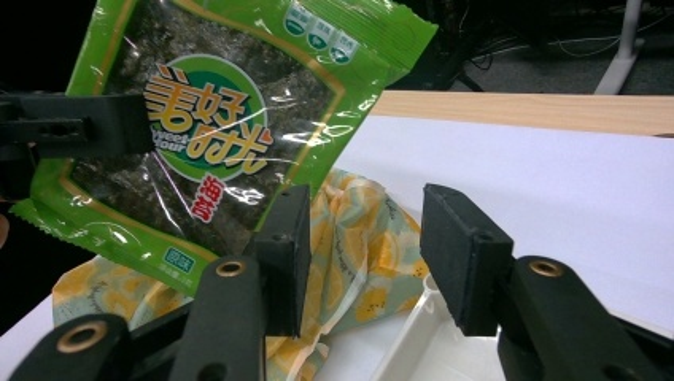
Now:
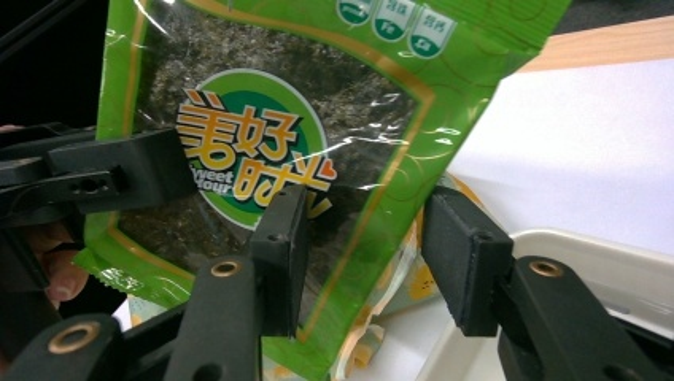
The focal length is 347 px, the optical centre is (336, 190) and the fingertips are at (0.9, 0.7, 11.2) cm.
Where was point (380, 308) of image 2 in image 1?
[330, 327]
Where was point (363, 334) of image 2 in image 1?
[311, 352]
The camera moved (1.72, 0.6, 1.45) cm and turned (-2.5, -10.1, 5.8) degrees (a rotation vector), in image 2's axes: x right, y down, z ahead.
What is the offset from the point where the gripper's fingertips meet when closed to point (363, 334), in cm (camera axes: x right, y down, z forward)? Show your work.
Same point in image 1: (311, 352)
Lens distortion: small
With the camera's turn undone = (311, 352) rotated by (2.5, 10.1, -5.8) degrees = (388, 334)
Shift in x = 388 − 363 = 25 px
Pixels from centre = 388 − 336 = 52 px
Depth = (focal length × move right − pixels from centre × move ahead) ÷ shift = (347 × 1.72 − 52 × 1.45) ÷ 25 = (596.84 − 75.4) ÷ 25 = 521.44 ÷ 25 = 20.9 cm
Right of the camera = (x − centre x) × depth ÷ focal length = (363 − 336) × 20.9 ÷ 347 = 1.6 cm
Down from the camera = (y − centre y) × depth ÷ focal length = (334 − 190) × 20.9 ÷ 347 = 8.7 cm
Offset = (right, down, depth) − fingertips = (1.6, 8.7, 20.9) − (0.9, 0.7, 11.2) = (0.7, 8.0, 9.7) cm
Between the fingers? no
